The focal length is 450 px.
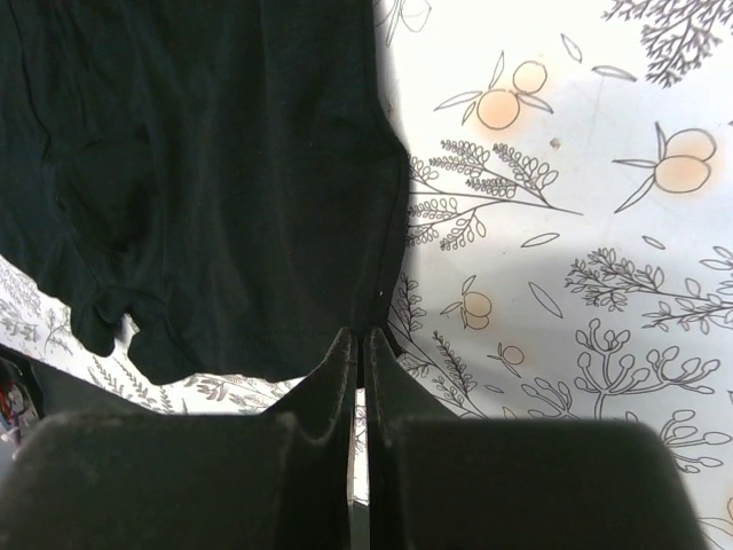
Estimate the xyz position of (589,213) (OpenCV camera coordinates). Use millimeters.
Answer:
(60, -18, 121)

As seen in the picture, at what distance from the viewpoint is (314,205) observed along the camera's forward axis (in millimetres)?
166

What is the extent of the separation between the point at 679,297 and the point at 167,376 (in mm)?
240

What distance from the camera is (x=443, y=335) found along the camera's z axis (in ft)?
0.52

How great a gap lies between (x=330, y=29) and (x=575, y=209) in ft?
0.30

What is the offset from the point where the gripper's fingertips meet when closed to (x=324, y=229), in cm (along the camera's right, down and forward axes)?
(-1.4, -3.8, 1.9)

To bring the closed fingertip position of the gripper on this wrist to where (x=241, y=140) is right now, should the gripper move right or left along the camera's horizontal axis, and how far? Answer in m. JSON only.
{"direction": "left", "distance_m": 0.049}

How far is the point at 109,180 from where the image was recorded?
230mm

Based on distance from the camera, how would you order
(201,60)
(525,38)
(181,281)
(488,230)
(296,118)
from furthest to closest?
1. (181,281)
2. (201,60)
3. (296,118)
4. (488,230)
5. (525,38)

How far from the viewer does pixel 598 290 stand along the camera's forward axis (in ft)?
0.41

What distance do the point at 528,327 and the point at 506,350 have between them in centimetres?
1.2

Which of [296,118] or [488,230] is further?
[296,118]

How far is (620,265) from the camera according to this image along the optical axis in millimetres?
121

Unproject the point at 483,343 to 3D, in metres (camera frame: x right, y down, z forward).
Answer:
(0.039, 0.021, 0.151)

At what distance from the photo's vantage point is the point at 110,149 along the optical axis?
0.747ft

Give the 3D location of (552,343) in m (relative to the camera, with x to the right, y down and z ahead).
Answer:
(0.058, 0.020, 0.139)

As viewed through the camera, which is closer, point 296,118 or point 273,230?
point 296,118

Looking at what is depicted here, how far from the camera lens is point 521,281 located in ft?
0.45

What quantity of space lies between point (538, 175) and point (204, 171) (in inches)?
5.40

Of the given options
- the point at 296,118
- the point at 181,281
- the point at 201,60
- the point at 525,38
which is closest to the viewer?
the point at 525,38

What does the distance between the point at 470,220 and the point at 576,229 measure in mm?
31

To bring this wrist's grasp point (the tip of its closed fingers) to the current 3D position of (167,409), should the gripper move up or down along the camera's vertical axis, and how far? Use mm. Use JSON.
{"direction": "down", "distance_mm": 64}

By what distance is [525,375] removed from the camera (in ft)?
0.48

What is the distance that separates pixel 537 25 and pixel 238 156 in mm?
120

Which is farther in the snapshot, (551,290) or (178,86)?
(178,86)

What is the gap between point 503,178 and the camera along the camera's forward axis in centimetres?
12.9

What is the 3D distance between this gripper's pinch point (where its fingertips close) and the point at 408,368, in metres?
0.03
